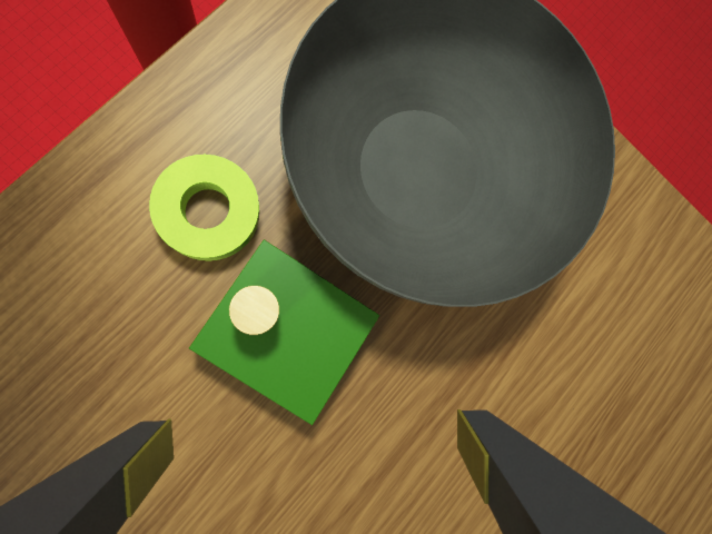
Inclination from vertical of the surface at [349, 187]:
62 deg
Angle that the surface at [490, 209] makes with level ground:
28 deg
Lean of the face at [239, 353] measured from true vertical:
90 deg
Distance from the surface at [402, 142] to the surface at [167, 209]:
7.0 inches
